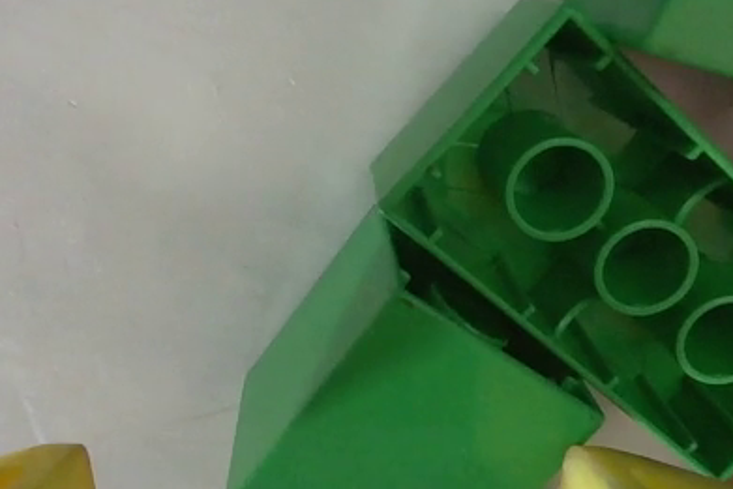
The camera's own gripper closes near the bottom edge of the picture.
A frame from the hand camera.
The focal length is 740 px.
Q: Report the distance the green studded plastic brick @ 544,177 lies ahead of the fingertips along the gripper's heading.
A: approximately 17 millimeters
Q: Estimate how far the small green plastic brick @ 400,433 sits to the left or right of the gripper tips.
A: right by 8 millimeters
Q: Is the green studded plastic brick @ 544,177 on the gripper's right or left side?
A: right
